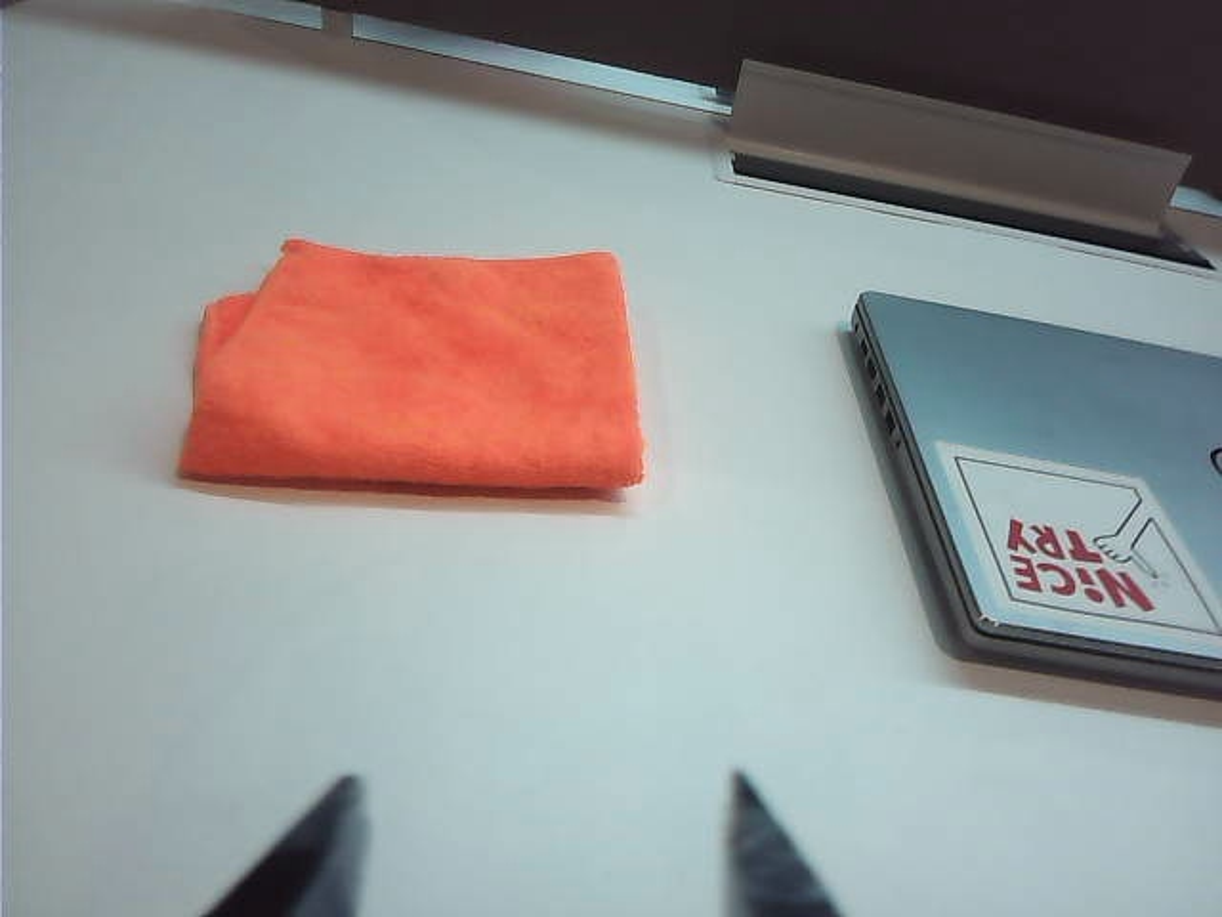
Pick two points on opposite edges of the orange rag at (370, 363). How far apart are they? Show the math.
Real span ≈ 16.6 cm
Edges: (196, 358), (633, 371)
Span in the image = √((633 − 196)² + (371 − 358)²) = 437 px
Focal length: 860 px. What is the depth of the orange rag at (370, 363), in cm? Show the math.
Depth = focal length × real span ÷ span in the image = 860 × 16.6 ÷ 437 = 32.7 cm
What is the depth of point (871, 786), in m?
0.244
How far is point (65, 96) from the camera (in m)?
0.514
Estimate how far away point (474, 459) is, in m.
0.301
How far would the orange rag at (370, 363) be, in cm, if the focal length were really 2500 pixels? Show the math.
Depth = focal length × real span ÷ span in the image = 2500 × 16.6 ÷ 437 = 95.0 cm
